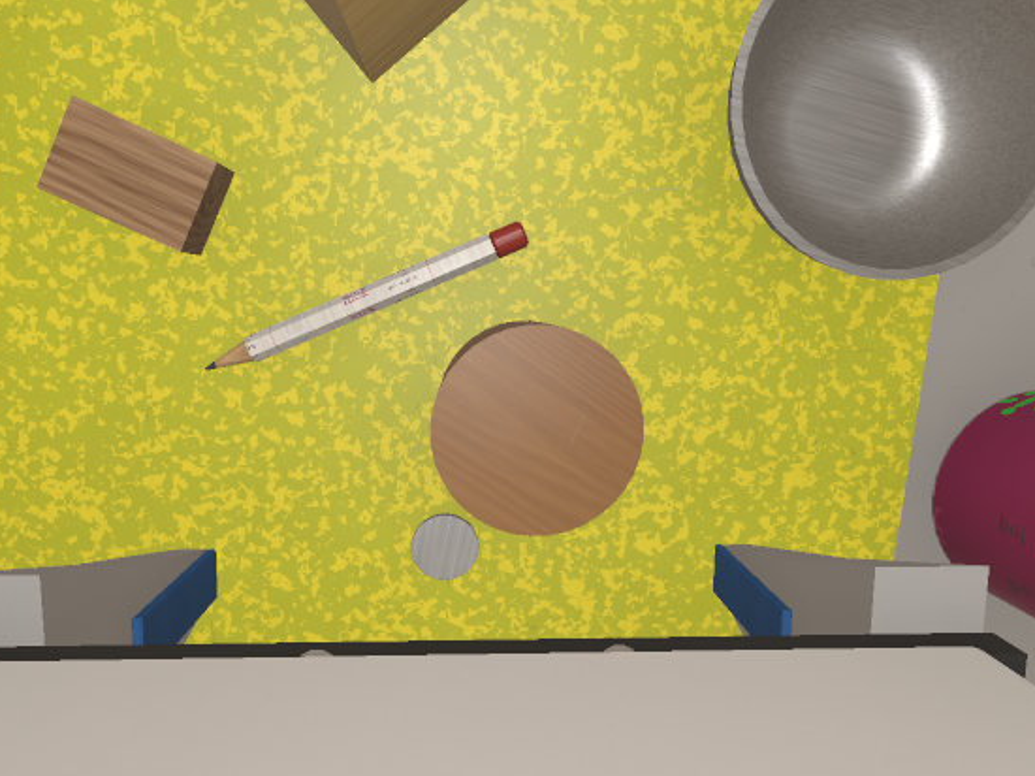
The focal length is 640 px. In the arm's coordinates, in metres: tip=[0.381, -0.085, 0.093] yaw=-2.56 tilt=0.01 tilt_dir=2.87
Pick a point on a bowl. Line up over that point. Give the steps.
Bowl: at (902, 98)
Where the gripper would land: (469, 498)
Error right in the image ≈ 0.136 m
Error up in the image ≈ 0.118 m
Image right, in the arm's axes = (cos(yaw), sin(yaw)) = (cos(-2.56), sin(-2.56)) = (-0.836, -0.549)
Image up, in the arm's axes = (-sin(yaw), cos(yaw)) = (0.549, -0.836)
Move = error right · image right + error up · image up = 0.136 · (-0.836, -0.549) + 0.118 · (0.549, -0.836) = (-0.049, -0.173) m
Target = tip + move = (0.381, -0.085) + (-0.049, -0.173) = (0.332, -0.258) m
Distance to move = √((-0.049)² + (-0.173)²) = 0.180 m
Lined up to begin with (within 0.02 m)? 0.180 ≥ 0.02, so no
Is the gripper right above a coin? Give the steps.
Coin: at (445, 547)
Where the gripper would land: (469, 498)
Error right in the image ≈ -0.008 m
Error up in the image ≈ -0.029 m
Image right, in the arm's axes = (cos(yaw), sin(yaw)) = (cos(-2.56), sin(-2.56)) = (-0.836, -0.549)
Image up, in the arm's axes = (-sin(yaw), cos(yaw)) = (0.549, -0.836)
Move = error right · image right + error up · image up = -0.008 · (-0.836, -0.549) + (-0.029) · (0.549, -0.836) = (-0.009, 0.029) m
Target = tip + move = (0.381, -0.085) + (-0.009, 0.029) = (0.372, -0.056) m
Distance to move = √((-0.009)² + 0.029²) = 0.030 m
Lined up (within 0.02 m)? 0.030 ≥ 0.02, so no
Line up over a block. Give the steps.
Block: at (134, 177)
Where the gripper would land: (469, 498)
Error right in the image ≈ -0.097 m
Error up in the image ≈ 0.087 m
Image right, in the arm's axes = (cos(yaw), sin(yaw)) = (cos(-2.56), sin(-2.56)) = (-0.836, -0.549)
Image up, in the arm's axes = (-sin(yaw), cos(yaw)) = (0.549, -0.836)
Move = error right · image right + error up · image up = -0.097 · (-0.836, -0.549) + 0.087 · (0.549, -0.836) = (0.129, -0.019) m
Target = tip + move = (0.381, -0.085) + (0.129, -0.019) = (0.510, -0.104) m
Distance to move = √(0.129² + (-0.019)²) = 0.130 m
Lined up to begin with (within 0.02 m)? 0.130 ≥ 0.02, so no
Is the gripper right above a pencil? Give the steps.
Pencil: at (377, 296)
Where the gripper would land: (469, 498)
Error right in the image ≈ -0.029 m
Error up in the image ≈ 0.054 m
Image right, in the arm's axes = (cos(yaw), sin(yaw)) = (cos(-2.56), sin(-2.56)) = (-0.836, -0.549)
Image up, in the arm's axes = (-sin(yaw), cos(yaw)) = (0.549, -0.836)
Move = error right · image right + error up · image up = -0.029 · (-0.836, -0.549) + 0.054 · (0.549, -0.836) = (0.054, -0.029) m
Target = tip + move = (0.381, -0.085) + (0.054, -0.029) = (0.435, -0.114) m
Distance to move = √(0.054² + (-0.029)²) = 0.061 m
Lined up (within 0.02 m)? 0.061 ≥ 0.02, so no
